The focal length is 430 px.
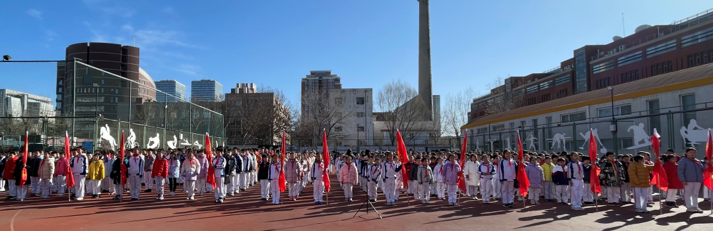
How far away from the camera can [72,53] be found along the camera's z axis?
7912 cm

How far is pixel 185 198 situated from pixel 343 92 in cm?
4940

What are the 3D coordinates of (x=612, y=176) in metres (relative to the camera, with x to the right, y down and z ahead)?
(7.85, 1.87, 13.34)

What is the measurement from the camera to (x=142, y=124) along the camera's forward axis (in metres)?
26.2

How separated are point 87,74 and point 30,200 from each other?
871cm

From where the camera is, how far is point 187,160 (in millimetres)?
15484

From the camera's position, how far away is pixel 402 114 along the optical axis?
53.9 metres

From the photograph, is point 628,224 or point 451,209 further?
point 451,209

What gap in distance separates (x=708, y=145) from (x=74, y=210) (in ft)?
59.3

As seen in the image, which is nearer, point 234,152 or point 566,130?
point 234,152

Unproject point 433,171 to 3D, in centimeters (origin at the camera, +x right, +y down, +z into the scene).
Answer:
(283, 208, 1602)

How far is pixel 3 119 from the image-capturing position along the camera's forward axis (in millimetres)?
22141

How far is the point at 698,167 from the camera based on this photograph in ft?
38.2

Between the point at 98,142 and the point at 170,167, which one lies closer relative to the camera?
the point at 170,167

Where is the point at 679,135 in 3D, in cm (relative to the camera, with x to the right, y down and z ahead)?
(1378, 86, 1855)

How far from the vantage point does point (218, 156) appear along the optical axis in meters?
15.1

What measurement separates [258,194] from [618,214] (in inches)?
497

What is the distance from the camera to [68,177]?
1486 centimetres

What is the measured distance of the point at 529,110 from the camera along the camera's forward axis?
3638cm

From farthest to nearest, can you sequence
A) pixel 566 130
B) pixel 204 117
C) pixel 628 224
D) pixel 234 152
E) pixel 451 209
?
pixel 204 117
pixel 566 130
pixel 234 152
pixel 451 209
pixel 628 224

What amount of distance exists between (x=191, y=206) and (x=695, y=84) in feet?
73.4

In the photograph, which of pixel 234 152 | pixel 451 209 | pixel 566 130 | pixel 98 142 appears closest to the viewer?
pixel 451 209

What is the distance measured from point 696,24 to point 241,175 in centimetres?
5534
